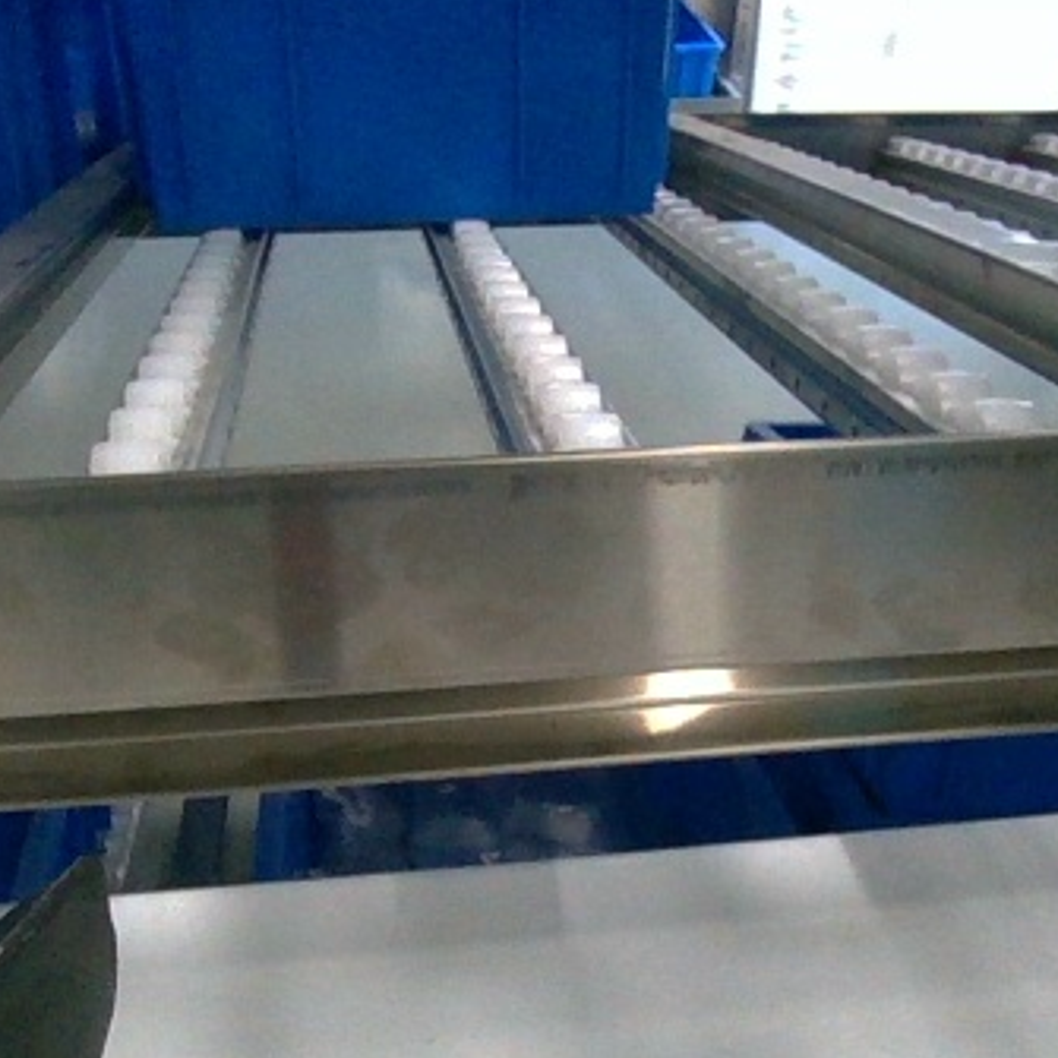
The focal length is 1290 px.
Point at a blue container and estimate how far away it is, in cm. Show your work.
Location: (292, 102)
Opposite edges: (123, 74), (663, 65)
Size in the image = √((663 - 123)² + (74 - 65)²) = 540 px
True size ≈ 31.7 cm
Depth = focal length × true size / size in the image = 1290 × 31.7 / 540 = 75.7 cm
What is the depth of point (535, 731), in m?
0.38
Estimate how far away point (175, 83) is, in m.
0.73
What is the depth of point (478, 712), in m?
0.37
